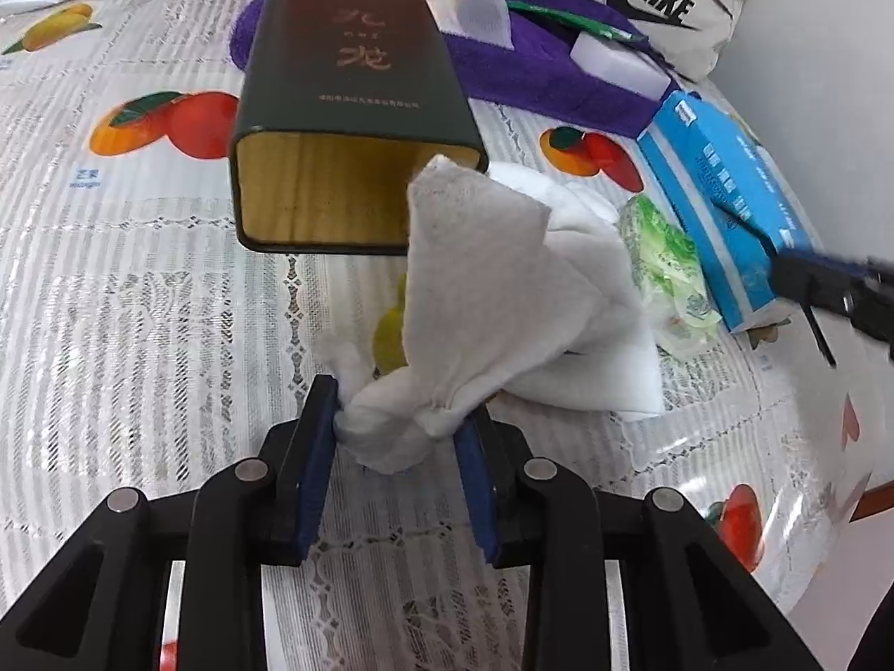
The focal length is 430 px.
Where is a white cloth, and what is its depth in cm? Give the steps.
Location: (519, 292)
Edge pixels: (444, 158), (496, 392)
Size in the image = sqrt((496 - 444)**2 + (392 - 158)**2) = 240 px
Actual size ~ 5.6 cm
Distance from the camera = focal length * actual size / size in the image = 430 * 5.6 / 240 = 10.0 cm
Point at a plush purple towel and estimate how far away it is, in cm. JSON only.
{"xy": [535, 77], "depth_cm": 23.0}
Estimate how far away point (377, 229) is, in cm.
15.8
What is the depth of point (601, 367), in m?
0.14
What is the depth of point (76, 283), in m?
0.13
